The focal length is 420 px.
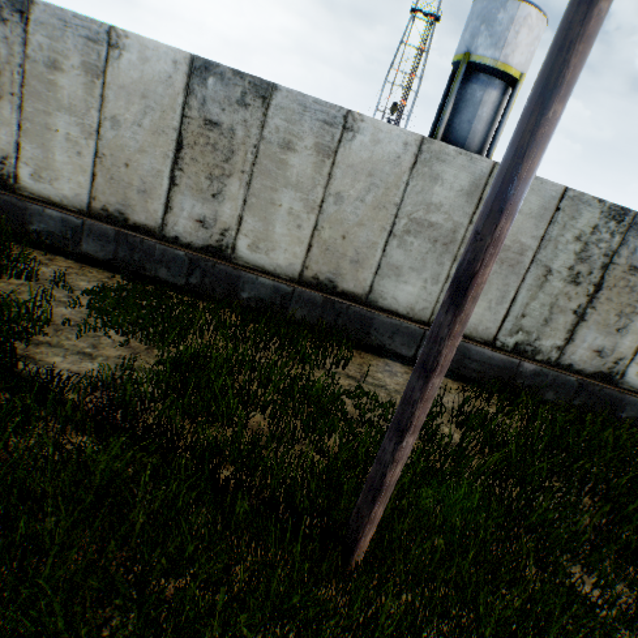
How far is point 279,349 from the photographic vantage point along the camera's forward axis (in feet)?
19.7

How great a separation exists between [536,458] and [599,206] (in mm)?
4076

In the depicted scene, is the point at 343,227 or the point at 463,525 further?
the point at 343,227

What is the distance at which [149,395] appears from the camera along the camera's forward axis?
5.02 m

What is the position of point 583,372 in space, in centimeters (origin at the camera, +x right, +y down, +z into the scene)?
(484, 97, 731)

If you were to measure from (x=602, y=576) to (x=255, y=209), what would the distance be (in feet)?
21.3

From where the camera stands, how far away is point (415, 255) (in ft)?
22.6

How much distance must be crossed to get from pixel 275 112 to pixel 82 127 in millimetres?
3094

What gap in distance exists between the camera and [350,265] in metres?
7.08

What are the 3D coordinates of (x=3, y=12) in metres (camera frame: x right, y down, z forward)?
(-4.63, -4.54, 6.28)

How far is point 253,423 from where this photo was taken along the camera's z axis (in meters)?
5.08

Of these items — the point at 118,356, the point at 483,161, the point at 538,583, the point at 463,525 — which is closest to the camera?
the point at 538,583

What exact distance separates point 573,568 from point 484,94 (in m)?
23.0

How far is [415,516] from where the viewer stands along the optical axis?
4.20m

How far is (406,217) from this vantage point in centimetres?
667

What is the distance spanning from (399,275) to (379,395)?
207 cm

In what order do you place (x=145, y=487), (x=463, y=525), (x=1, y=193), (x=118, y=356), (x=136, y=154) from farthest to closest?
1. (x=1, y=193)
2. (x=136, y=154)
3. (x=118, y=356)
4. (x=463, y=525)
5. (x=145, y=487)

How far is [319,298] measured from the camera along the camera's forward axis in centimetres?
733

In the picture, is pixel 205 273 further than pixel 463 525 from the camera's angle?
Yes

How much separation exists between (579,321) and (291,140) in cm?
579

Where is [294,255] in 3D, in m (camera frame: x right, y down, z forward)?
(-0.41, -1.11, 7.13)

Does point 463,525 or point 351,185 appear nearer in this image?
point 463,525

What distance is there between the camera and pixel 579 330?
703 cm
